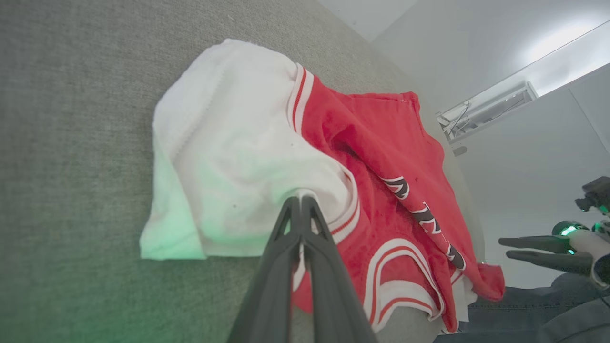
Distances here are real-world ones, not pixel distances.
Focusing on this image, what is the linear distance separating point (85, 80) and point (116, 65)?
1.7cm

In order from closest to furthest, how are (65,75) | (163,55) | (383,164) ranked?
1. (65,75)
2. (163,55)
3. (383,164)

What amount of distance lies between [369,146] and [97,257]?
0.623 feet

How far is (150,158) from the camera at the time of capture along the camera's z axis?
10.8cm

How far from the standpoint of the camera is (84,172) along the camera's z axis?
91 mm

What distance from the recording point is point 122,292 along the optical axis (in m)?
0.086

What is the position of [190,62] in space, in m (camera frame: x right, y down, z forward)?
(-0.071, -0.065, 0.146)

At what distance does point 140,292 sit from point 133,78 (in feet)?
0.336

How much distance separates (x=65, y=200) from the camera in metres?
0.085

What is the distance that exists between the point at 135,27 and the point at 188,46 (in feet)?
0.097

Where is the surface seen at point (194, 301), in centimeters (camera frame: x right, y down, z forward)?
(-4.8, 6.1, 10.1)

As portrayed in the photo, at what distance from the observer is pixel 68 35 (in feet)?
0.353

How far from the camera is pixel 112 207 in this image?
0.093m

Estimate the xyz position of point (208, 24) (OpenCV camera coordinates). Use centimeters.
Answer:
(-7.0, -10.4, 17.0)

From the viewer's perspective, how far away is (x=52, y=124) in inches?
3.55

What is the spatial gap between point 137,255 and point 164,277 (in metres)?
0.015

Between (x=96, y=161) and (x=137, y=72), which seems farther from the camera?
(x=137, y=72)

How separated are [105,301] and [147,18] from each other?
0.505 feet

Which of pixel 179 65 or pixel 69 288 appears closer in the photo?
pixel 69 288

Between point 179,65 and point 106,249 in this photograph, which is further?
point 179,65

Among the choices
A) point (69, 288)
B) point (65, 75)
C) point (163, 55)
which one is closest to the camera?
point (69, 288)

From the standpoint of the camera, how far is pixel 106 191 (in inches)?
3.69

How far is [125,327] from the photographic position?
8.4 cm
